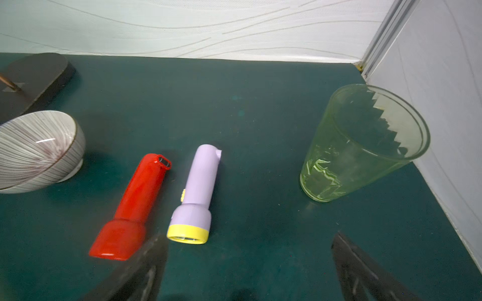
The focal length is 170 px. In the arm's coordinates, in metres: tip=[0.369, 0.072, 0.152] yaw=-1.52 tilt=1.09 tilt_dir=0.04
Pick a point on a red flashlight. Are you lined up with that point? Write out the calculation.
Red flashlight: at (119, 239)
Where the gripper would land if lowered straight down: (243, 262)
Gap right in the image: about -0.135 m
Gap up in the image: about 0.015 m
Image right, in the arm's axes = (cos(yaw), sin(yaw)) = (cos(-1.52), sin(-1.52)) = (0.051, -0.999)
Image up, in the arm's axes = (-sin(yaw), cos(yaw)) = (0.999, 0.051)
Move = gap right * image right + gap up * image up = -0.135 * (0.051, -0.999) + 0.015 * (0.999, 0.051) = (0.008, 0.136) m
Goal = tip + move = (0.369, 0.072) + (0.008, 0.136) = (0.377, 0.208) m
Distance to move = sqrt(0.008^2 + 0.136^2) = 0.136 m
Lined up (within 0.02 m)? 0.136 >= 0.02, so no
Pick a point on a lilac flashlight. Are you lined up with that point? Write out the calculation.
Lilac flashlight: at (189, 225)
Where the gripper would land if lowered straight down: (243, 262)
Gap right in the image: about -0.062 m
Gap up in the image: about 0.029 m
Image right, in the arm's axes = (cos(yaw), sin(yaw)) = (cos(-1.52), sin(-1.52)) = (0.051, -0.999)
Image up, in the arm's axes = (-sin(yaw), cos(yaw)) = (0.999, 0.051)
Move = gap right * image right + gap up * image up = -0.062 * (0.051, -0.999) + 0.029 * (0.999, 0.051) = (0.026, 0.063) m
Goal = tip + move = (0.369, 0.072) + (0.026, 0.063) = (0.395, 0.135) m
Distance to move = sqrt(0.026^2 + 0.063^2) = 0.068 m
Lined up (within 0.02 m)? 0.068 >= 0.02, so no
